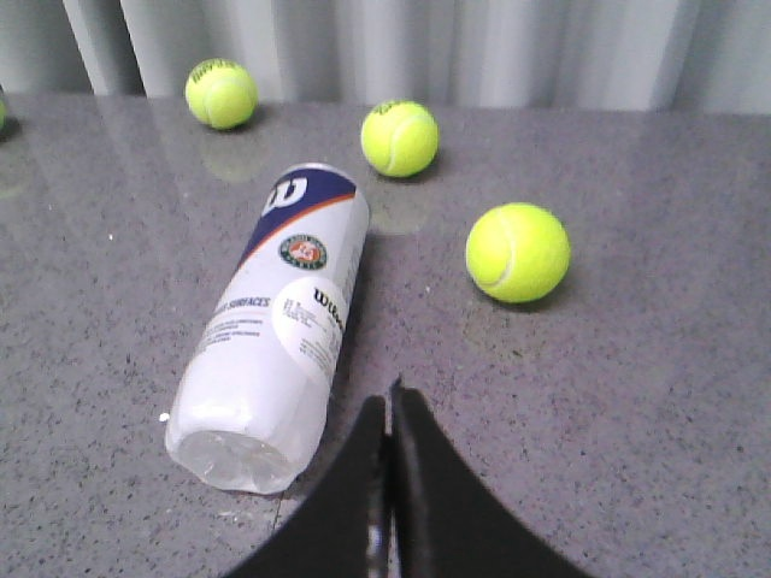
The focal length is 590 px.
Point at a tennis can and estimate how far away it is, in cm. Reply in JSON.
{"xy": [247, 416], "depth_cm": 26.2}
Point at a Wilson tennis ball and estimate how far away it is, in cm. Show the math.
Location: (518, 246)
Edges: (465, 253), (570, 253)
Size in pixels = 570 − 465 = 105 px
True size ≈ 6.7 cm
Depth = focal length × true size ÷ size in pixels = 590 × 6.7 ÷ 105 = 37.6 cm
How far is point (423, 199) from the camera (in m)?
0.510
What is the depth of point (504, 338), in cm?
38.3
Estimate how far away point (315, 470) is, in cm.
31.5
